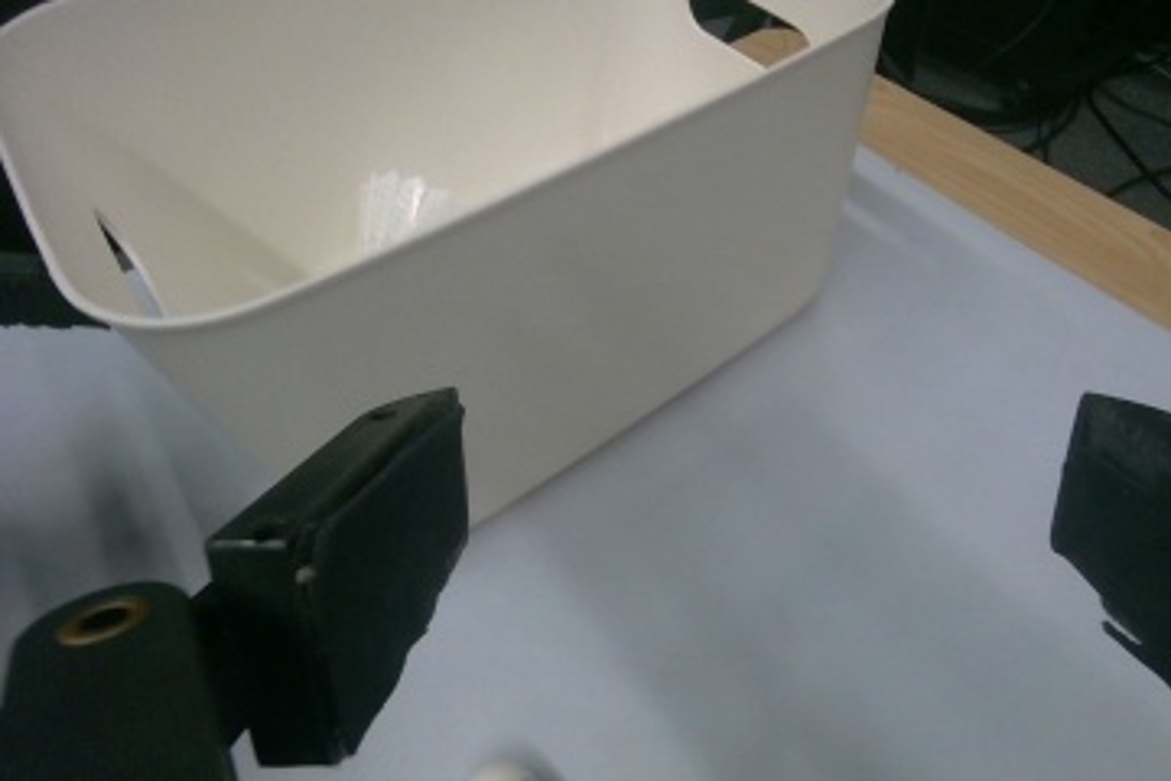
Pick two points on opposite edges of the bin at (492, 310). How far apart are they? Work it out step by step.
True size ~ 25.3 cm
Edges: (47, 261), (827, 261)
Apparent size = 827 - 47 = 780 px
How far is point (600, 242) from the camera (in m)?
0.202
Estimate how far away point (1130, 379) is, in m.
0.316
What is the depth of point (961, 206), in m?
0.421
